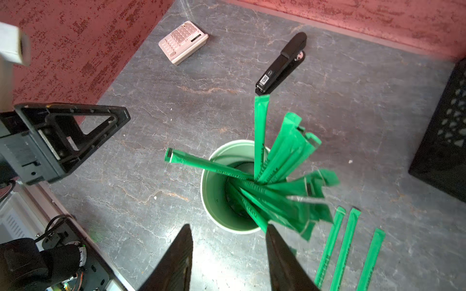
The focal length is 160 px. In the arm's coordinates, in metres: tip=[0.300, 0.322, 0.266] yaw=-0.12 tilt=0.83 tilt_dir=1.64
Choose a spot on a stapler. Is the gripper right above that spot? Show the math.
Stapler: at (282, 62)
Where the gripper would land: (255, 214)
Offset right in the image ≈ 0.074 m
Offset up in the image ≈ 0.294 m
Image right, in the arm's axes = (cos(yaw), sin(yaw)) = (cos(-0.12), sin(-0.12)) = (0.993, -0.120)
Image up, in the arm's axes = (-sin(yaw), cos(yaw)) = (0.120, 0.993)
Move = offset right · image right + offset up · image up = 0.074 · (0.993, -0.120) + 0.294 · (0.120, 0.993) = (0.109, 0.283) m
Goal = tip + move = (0.300, 0.322) + (0.109, 0.283) = (0.409, 0.605) m
Length of the move = √(0.109² + 0.283²) = 0.303 m
Lined up (within 0.02 m)? 0.303 ≥ 0.02, so no
